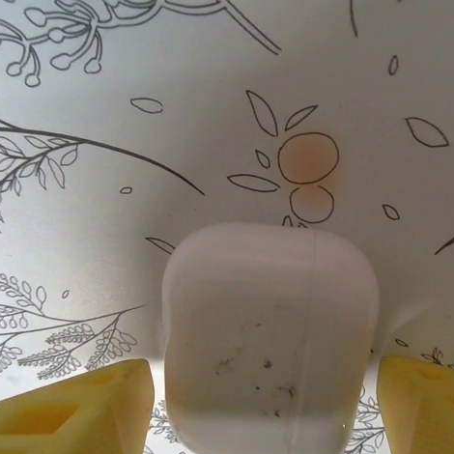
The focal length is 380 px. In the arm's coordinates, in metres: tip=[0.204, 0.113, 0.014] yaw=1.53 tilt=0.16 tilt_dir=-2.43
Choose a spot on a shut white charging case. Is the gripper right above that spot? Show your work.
Shut white charging case: pixel (268, 328)
Spot straight below the gripper: (265, 375)
Gap right in the image: about 0.002 m
Gap up in the image: about 0.018 m
Image right, in the arm's axes = (cos(yaw), sin(yaw)) = (cos(1.53), sin(1.53)) = (0.041, 0.999)
Image up, in the arm's axes = (-sin(yaw), cos(yaw)) = (-0.999, 0.041)
Move = gap right * image right + gap up * image up = 0.002 * (0.041, 0.999) + 0.018 * (-0.999, 0.041) = (-0.018, 0.003) m
Goal = tip + move = (0.204, 0.113) + (-0.018, 0.003) = (0.186, 0.116) m
Length of the move = sqrt((-0.018)^2 + 0.003^2) = 0.018 m
Lined up (within 0.02 m)? 0.018 < 0.02, so yes
